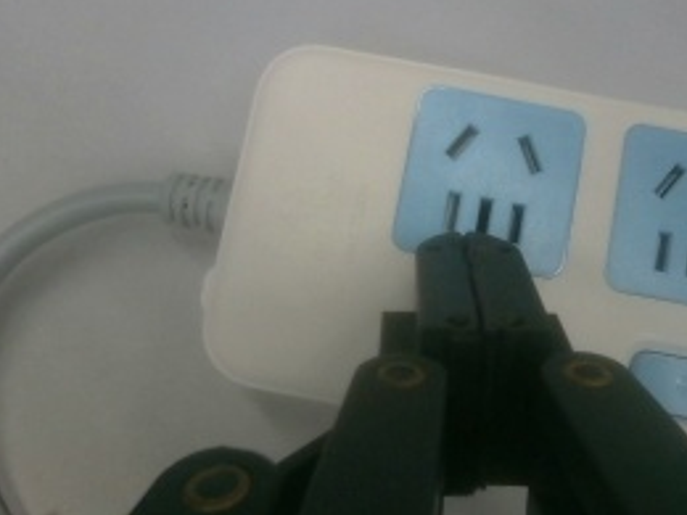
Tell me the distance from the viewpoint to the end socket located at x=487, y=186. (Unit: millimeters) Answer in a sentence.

The end socket located at x=487, y=186 is at a depth of 112 millimeters.

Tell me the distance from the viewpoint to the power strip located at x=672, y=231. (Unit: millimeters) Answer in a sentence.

The power strip located at x=672, y=231 is at a depth of 106 millimeters.

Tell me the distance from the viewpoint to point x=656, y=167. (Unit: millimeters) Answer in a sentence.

Point x=656, y=167 is at a depth of 108 millimeters.

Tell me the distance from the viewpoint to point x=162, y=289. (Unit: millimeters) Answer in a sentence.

Point x=162, y=289 is at a depth of 147 millimeters.

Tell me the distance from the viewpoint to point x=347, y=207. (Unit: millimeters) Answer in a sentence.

Point x=347, y=207 is at a depth of 115 millimeters.

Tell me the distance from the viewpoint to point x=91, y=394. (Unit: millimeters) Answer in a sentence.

Point x=91, y=394 is at a depth of 147 millimeters.

